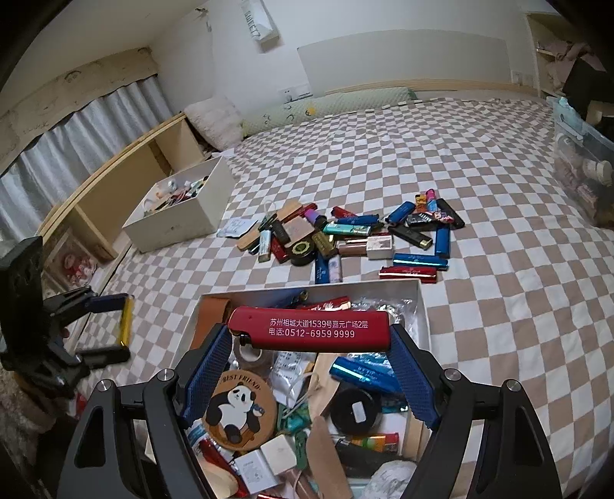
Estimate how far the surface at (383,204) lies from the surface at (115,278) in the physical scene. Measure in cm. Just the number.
79.1
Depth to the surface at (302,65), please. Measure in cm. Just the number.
90.9
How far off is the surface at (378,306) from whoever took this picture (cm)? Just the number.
23.6
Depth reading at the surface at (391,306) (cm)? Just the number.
23.6
